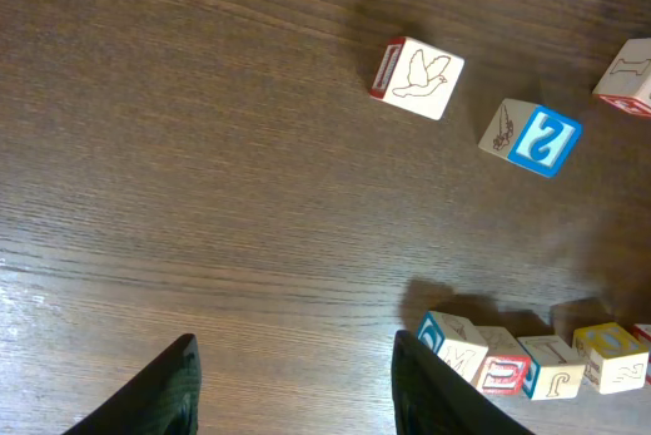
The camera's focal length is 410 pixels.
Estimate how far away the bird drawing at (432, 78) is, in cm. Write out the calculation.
Actual span ≈ 1.9 cm
Edges: (408, 73), (446, 81)
Span in the image = √((446 − 408)² + (81 − 73)²) = 39 px
Distance from the camera = focal length × actual span / span in the image = 410 × 1.9 / 39 = 20.0 cm
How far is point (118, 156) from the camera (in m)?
0.221
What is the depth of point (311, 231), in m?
0.245
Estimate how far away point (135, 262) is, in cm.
24.5
